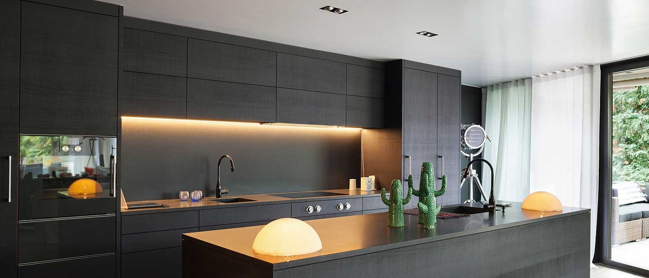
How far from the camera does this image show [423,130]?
219 inches

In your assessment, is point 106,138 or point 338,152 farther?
point 338,152

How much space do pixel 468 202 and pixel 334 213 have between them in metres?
1.35

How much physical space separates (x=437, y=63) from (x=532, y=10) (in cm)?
213

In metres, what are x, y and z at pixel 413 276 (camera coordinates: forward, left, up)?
(2.29, -0.44, -0.68)

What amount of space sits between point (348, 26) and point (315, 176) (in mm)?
2025

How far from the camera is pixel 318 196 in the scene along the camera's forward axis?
4996 mm

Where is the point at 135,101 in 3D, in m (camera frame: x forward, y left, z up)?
(3.77, 1.54, 0.30)

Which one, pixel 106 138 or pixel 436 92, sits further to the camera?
pixel 436 92

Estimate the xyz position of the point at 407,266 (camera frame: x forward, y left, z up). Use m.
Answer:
(2.26, -0.40, -0.62)

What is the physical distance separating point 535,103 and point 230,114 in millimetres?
4290

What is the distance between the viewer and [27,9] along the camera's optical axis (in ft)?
10.1

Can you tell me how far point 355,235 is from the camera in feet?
7.77

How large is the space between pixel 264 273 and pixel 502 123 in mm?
5933

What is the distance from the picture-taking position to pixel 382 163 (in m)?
5.51

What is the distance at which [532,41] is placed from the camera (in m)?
4.42

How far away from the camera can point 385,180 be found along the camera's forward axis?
547cm

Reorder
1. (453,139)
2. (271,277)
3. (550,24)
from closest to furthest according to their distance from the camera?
1. (271,277)
2. (550,24)
3. (453,139)

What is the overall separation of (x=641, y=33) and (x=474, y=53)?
1484 millimetres

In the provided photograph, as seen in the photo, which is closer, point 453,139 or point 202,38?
point 202,38

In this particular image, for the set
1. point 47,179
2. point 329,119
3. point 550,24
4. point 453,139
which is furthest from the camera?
point 453,139

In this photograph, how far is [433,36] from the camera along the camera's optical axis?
427cm

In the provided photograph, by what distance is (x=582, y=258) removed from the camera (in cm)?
371
